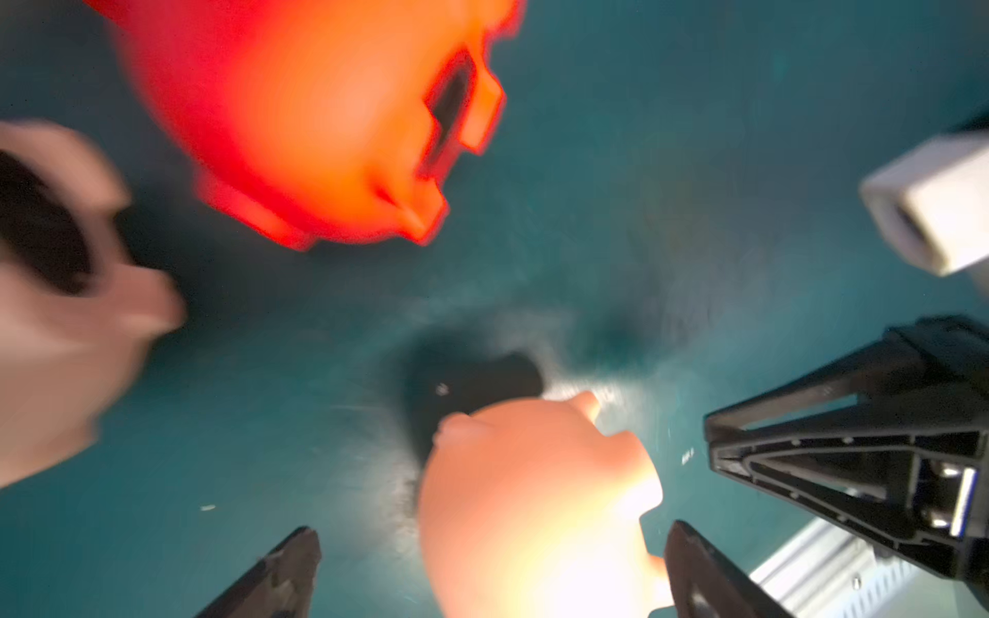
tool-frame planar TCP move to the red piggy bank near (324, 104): left by 0.04m / up by 0.09m
